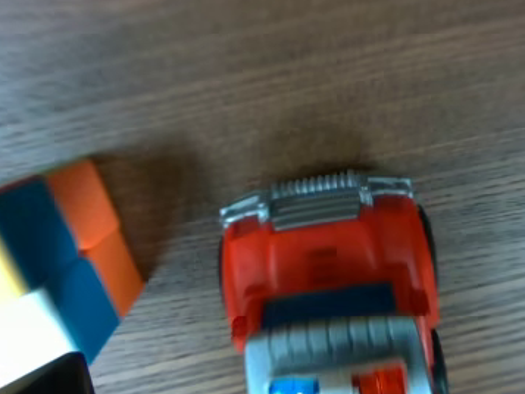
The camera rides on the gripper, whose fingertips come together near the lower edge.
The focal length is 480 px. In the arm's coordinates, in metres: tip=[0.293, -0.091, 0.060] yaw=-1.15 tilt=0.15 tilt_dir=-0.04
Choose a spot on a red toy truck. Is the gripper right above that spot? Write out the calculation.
Red toy truck: pixel (336, 352)
Where the gripper would land: (330, 365)
Error right in the picture ≈ 0.000 m
Error up in the picture ≈ 0.001 m
Picture right, in the arm's axes = (cos(yaw), sin(yaw)) = (cos(-1.15), sin(-1.15)) = (0.408, -0.913)
Picture up, in the arm's axes = (-sin(yaw), cos(yaw)) = (0.913, 0.408)
Move = error right × picture right + error up × picture up = 0.000 × (0.408, -0.913) + 0.001 × (0.913, 0.408) = (0.001, 0.000) m
New position = tip + move = (0.293, -0.091) + (0.001, 0.000) = (0.294, -0.091) m
Distance to move = √(0.001² + 0.000²) = 0.001 m
Lined up (within 0.02 m)? 0.001 < 0.02, so yes
